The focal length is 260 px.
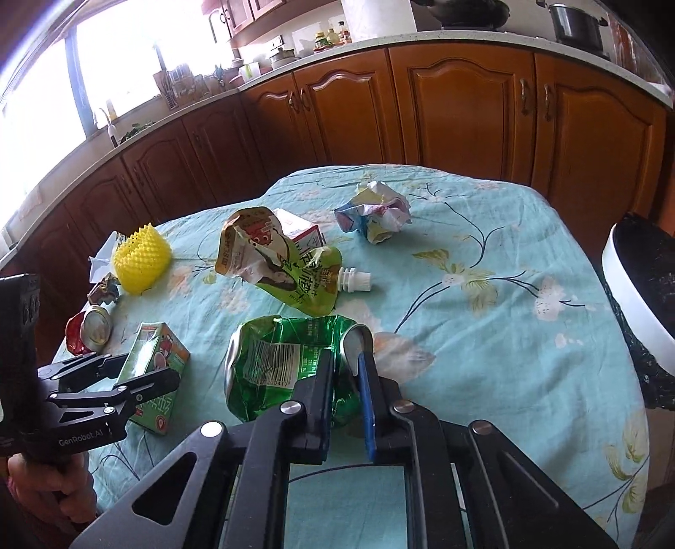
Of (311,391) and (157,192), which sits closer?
(311,391)

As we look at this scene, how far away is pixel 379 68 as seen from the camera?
618 millimetres

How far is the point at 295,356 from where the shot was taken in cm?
12.9

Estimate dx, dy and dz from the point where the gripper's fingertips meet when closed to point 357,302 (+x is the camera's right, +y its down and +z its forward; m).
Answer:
(0.010, -0.027, 0.077)

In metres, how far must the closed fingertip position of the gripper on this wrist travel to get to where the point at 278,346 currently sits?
0.036

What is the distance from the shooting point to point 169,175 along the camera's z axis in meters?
0.979

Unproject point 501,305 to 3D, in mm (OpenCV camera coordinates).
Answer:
(120, 11, 170)

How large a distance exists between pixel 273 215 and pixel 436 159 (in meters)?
0.754

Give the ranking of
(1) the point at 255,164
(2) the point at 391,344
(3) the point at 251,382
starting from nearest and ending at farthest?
(3) the point at 251,382, (2) the point at 391,344, (1) the point at 255,164

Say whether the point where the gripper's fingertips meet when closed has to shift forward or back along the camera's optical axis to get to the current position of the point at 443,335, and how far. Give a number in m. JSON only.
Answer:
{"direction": "forward", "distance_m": 0.037}

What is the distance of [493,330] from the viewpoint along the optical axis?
157 mm

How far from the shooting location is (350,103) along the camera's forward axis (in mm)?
789

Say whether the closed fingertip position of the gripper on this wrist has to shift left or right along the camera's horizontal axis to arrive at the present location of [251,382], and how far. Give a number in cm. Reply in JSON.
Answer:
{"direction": "left", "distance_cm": 4.7}

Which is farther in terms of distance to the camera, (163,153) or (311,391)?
(163,153)

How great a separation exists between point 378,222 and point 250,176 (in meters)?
1.371

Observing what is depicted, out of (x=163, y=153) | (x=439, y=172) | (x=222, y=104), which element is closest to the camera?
(x=439, y=172)

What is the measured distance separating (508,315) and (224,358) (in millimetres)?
223

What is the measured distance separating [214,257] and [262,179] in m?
1.289

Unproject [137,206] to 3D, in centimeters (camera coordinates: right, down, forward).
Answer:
(-98.5, -40.2, 91.0)

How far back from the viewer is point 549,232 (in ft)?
0.691

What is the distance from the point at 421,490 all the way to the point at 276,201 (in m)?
0.406

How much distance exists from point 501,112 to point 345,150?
64.6 centimetres

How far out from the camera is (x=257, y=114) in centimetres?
108.6

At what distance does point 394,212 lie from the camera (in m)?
0.215

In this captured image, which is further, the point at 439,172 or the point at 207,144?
the point at 207,144

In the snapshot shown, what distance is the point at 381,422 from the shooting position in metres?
0.070

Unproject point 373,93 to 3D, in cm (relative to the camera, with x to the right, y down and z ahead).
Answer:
(10.6, -68.2, 70.7)
